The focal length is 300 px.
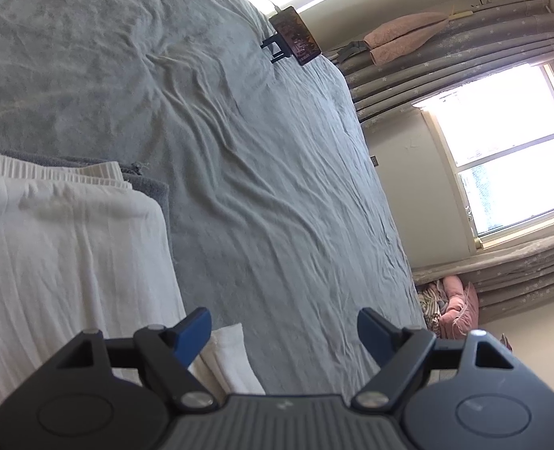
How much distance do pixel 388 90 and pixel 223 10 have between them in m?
1.90

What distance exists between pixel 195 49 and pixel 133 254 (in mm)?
362

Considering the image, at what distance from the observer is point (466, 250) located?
2.12 m

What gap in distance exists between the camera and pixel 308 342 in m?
0.40

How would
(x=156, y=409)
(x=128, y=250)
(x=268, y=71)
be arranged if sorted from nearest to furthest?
(x=156, y=409), (x=128, y=250), (x=268, y=71)

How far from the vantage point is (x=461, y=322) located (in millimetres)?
1578

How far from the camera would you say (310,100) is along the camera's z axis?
0.82 m

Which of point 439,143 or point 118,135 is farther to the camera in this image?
point 439,143

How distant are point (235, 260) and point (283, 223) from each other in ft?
0.44

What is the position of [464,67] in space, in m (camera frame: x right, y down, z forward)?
(1.400, -1.221, 1.713)

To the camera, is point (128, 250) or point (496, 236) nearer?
point (128, 250)

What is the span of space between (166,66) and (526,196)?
9.130 ft

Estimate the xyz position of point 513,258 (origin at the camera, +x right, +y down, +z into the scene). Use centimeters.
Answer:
(184.3, 23.4, 178.7)

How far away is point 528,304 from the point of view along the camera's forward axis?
1.84 metres

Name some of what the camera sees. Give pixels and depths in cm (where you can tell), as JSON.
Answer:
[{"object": "window", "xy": [520, 159]}, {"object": "sleeve", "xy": [228, 352]}, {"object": "white garment", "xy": [60, 259], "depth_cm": 12.2}]

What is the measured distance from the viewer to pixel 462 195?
2.10 m

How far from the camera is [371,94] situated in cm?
211.9

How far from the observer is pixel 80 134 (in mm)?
201
